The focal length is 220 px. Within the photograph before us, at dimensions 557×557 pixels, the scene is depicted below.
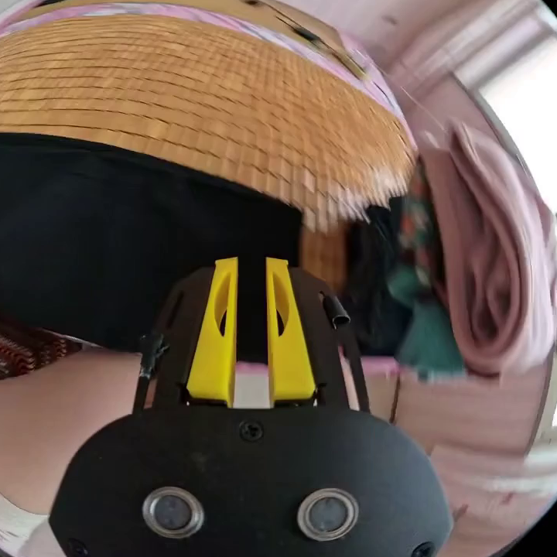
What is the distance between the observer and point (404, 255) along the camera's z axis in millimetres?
247

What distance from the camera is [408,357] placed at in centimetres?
22.0

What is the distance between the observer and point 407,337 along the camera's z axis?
225 millimetres

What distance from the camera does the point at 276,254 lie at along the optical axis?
0.260 meters

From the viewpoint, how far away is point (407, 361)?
0.221 m

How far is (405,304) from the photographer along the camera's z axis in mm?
242

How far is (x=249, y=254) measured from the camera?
0.241m
